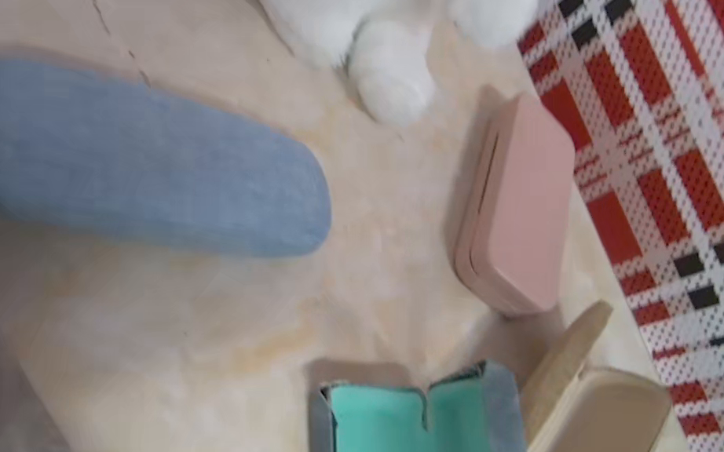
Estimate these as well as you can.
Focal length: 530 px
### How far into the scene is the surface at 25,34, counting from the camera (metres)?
0.242 m, roughly.

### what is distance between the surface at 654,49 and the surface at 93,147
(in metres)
The distance is about 0.481 m.

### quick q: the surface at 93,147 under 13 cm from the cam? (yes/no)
No.

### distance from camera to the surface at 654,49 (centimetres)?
Around 50.8 cm.

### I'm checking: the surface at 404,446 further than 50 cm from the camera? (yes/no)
No.

